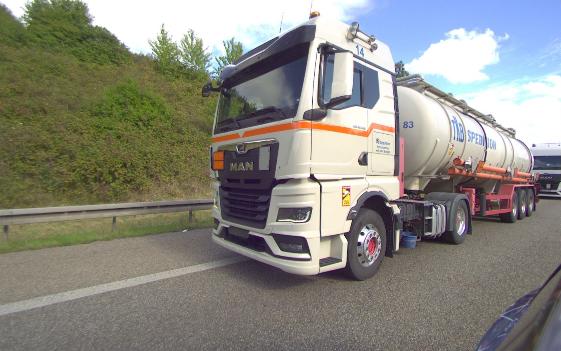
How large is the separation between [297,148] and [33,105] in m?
12.8

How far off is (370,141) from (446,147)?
130 inches

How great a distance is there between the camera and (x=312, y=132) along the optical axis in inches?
134

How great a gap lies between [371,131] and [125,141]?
10.7m

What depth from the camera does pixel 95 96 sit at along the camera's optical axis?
1234 cm

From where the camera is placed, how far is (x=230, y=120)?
462 cm

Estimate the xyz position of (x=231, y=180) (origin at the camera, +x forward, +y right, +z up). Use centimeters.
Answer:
(461, -72, -12)

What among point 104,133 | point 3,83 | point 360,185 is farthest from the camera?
point 3,83

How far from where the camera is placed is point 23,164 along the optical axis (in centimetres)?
937

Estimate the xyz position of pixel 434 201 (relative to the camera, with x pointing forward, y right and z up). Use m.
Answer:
(5.99, 3.25, -0.58)

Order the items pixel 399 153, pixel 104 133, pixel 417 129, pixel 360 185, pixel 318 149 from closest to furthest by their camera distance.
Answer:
pixel 318 149
pixel 360 185
pixel 399 153
pixel 417 129
pixel 104 133

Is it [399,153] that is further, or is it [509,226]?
[509,226]

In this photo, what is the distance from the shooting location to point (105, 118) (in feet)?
40.1

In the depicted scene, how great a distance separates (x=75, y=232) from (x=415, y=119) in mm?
9129

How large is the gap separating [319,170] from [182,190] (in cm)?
961

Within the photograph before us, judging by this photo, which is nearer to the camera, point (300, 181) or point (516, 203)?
point (300, 181)

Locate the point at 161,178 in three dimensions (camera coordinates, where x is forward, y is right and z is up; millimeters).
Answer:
(11488, -4568, -229)

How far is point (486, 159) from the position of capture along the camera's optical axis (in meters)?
8.09

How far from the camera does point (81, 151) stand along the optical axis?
33.9ft

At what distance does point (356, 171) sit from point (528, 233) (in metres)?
6.73

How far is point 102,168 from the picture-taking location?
10.0m

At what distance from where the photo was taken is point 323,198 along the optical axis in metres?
3.50
